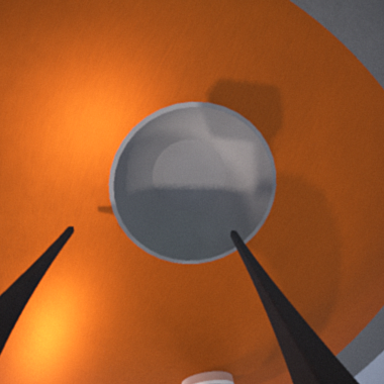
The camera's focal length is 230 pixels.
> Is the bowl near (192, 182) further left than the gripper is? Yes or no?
No.
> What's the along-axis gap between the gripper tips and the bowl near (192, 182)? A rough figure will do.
4 cm in the pointing direction.
